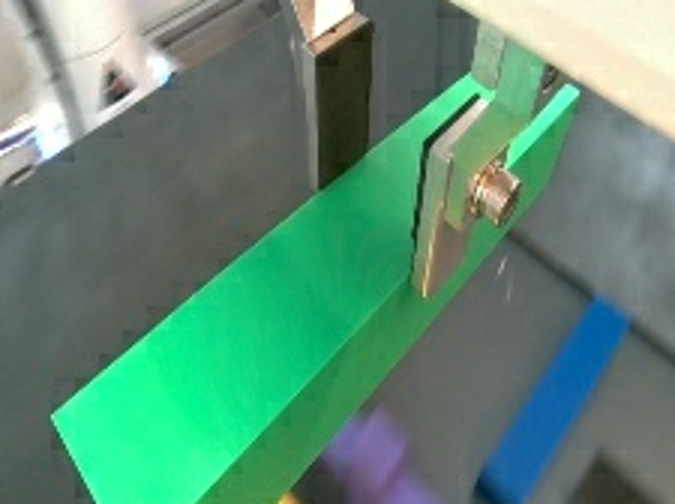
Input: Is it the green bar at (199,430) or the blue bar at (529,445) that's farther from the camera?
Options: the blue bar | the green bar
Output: the blue bar
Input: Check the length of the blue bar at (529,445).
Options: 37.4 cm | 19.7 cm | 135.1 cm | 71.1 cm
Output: 19.7 cm
